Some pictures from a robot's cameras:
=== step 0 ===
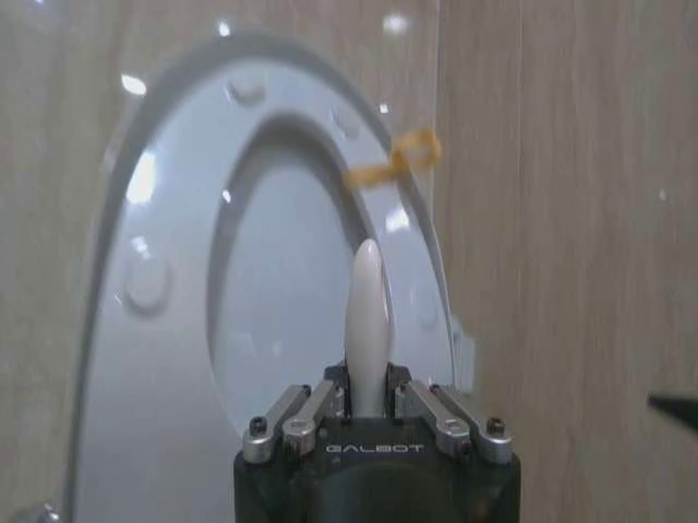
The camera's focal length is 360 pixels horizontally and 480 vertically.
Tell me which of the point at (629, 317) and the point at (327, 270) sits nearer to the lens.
point at (327, 270)
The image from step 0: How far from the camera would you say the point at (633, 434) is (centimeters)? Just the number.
51.2
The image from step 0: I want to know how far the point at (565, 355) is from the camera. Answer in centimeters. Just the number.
60.8
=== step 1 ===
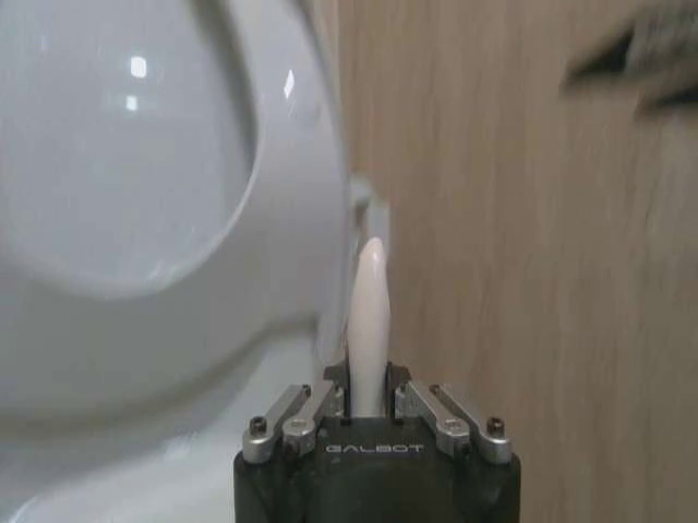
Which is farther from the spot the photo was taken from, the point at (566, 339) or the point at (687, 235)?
point at (566, 339)
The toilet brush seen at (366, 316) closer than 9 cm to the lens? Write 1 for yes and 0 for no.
0
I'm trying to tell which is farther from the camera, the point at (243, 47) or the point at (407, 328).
point at (407, 328)
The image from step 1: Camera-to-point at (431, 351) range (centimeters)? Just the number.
63.7
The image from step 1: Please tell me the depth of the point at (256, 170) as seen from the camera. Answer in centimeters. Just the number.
28.5
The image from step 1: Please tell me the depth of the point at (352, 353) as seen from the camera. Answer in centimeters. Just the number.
17.8
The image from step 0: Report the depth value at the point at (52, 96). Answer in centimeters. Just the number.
53.0
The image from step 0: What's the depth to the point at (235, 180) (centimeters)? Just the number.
40.1
